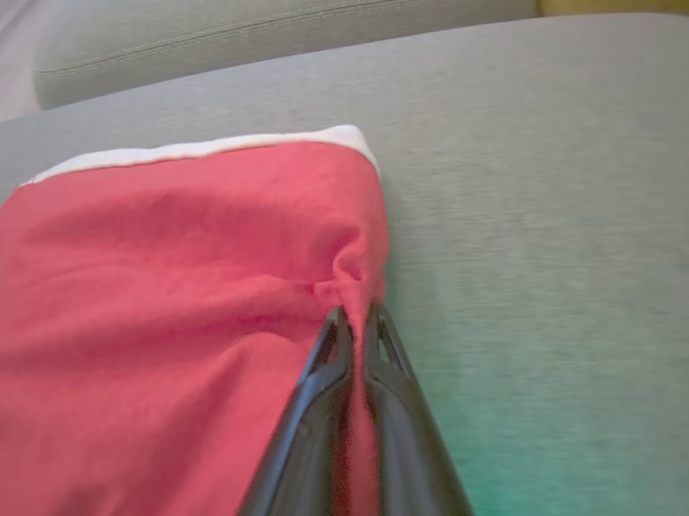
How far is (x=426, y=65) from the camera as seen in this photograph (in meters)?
0.231

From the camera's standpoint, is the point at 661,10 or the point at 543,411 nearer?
the point at 543,411

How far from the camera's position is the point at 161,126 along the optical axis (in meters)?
0.236

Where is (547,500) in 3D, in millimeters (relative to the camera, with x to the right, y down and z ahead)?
(58, 69, 100)

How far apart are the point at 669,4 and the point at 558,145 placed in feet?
0.851

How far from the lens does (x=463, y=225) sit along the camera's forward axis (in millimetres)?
155

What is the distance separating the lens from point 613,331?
12.3cm

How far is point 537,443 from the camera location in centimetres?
10.8

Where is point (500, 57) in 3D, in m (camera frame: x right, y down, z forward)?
(0.091, -0.117, 0.225)

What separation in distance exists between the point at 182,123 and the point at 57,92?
30.1 centimetres

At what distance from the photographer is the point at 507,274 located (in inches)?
5.51

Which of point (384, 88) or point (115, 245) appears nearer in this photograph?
point (115, 245)

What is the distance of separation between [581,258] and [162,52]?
0.425 m

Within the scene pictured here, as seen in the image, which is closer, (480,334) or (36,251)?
(480,334)

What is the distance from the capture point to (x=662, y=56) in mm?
206

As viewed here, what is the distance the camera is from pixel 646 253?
5.40 inches

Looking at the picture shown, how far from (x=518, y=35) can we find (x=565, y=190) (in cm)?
13.3
